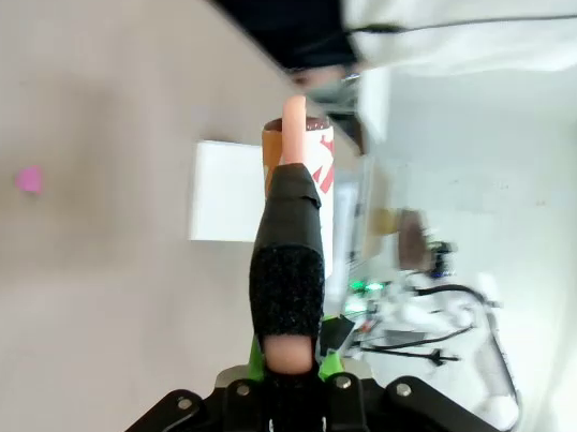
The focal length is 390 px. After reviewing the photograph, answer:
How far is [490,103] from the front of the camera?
3.65 meters

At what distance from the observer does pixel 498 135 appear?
12.433 ft

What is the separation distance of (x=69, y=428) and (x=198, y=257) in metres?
0.23

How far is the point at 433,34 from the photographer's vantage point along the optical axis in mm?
571

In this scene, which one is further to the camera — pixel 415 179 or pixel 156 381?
pixel 415 179

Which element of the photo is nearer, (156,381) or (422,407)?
(422,407)

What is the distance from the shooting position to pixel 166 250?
0.36 m

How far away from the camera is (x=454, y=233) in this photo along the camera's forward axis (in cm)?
393.2

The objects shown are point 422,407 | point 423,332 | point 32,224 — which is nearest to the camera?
point 422,407

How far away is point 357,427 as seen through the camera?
3.35 inches

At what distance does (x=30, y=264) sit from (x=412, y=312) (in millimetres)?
2267

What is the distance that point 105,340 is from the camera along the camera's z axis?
11.34 inches

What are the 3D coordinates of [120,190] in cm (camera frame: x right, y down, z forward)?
(-13.8, -2.3, 29.8)

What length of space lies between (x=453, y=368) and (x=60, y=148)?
4297mm

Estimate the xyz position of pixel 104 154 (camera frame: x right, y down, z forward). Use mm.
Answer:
(-143, -49, 277)

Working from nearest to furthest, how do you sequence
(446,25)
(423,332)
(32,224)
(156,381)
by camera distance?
(32,224)
(156,381)
(446,25)
(423,332)

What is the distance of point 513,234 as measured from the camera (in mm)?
3699

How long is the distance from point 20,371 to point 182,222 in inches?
8.65

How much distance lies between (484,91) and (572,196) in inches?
60.35

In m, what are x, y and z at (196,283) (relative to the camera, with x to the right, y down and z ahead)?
(-0.103, 0.075, 0.420)

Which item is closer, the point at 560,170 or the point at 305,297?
the point at 305,297

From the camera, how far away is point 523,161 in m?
3.68

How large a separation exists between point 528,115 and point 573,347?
2.52m
